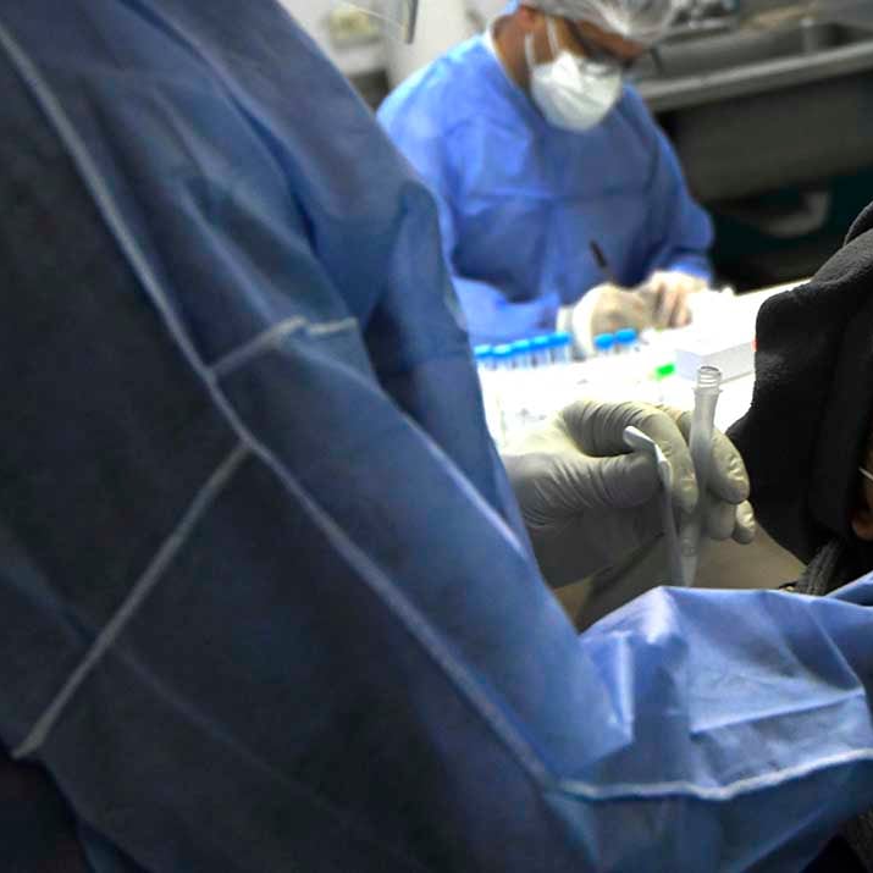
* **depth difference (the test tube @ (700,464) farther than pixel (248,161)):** 33.2 centimeters
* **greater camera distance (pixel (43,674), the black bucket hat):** the black bucket hat
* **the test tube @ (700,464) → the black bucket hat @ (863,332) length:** 11.9 centimeters
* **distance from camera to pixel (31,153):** 83.4 centimeters
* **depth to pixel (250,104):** 88.2 centimeters
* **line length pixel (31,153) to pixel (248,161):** 8.8 centimeters
